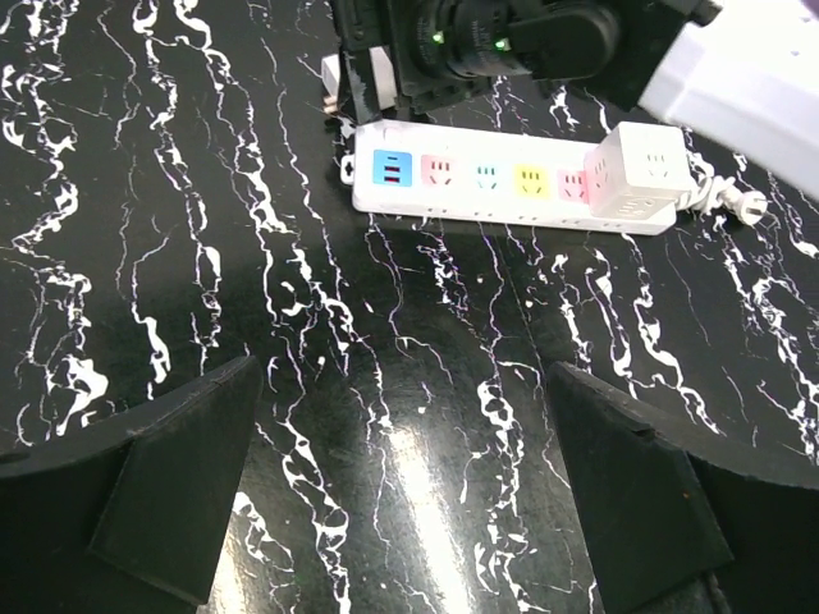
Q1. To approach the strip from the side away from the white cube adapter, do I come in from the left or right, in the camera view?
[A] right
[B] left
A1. [B] left

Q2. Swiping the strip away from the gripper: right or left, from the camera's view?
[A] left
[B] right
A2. [B] right

